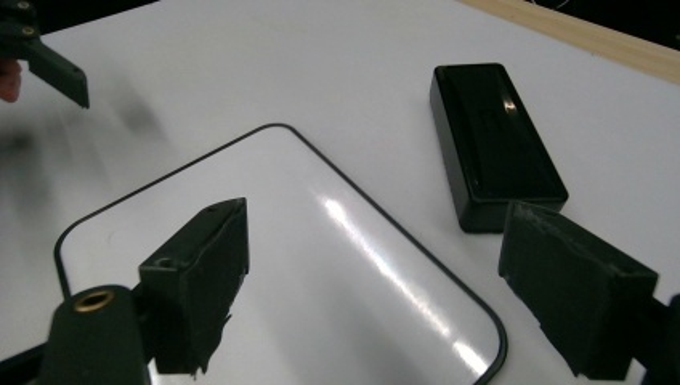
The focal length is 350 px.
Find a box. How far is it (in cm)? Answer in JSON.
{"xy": [493, 145], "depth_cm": 19.4}
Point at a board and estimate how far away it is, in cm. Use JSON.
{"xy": [281, 241], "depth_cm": 19.2}
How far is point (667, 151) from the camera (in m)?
0.218
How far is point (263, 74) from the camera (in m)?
0.306
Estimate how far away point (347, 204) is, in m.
0.205
